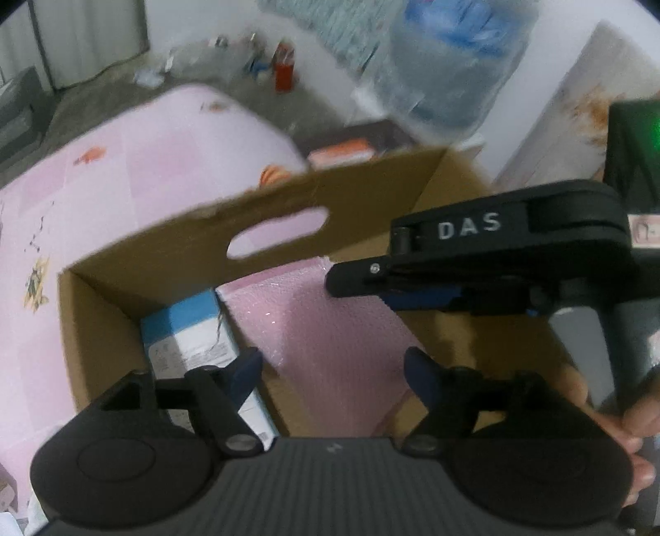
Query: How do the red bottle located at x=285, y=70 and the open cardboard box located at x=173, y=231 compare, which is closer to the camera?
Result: open cardboard box
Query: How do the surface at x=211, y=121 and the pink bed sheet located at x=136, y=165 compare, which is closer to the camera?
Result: pink bed sheet located at x=136, y=165
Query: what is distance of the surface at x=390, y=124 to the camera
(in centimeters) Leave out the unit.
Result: 49.7
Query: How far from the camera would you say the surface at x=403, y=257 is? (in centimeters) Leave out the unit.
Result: 10.7
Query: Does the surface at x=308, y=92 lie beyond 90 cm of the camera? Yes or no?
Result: Yes.
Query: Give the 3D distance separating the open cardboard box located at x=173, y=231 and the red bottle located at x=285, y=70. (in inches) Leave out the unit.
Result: 52.2
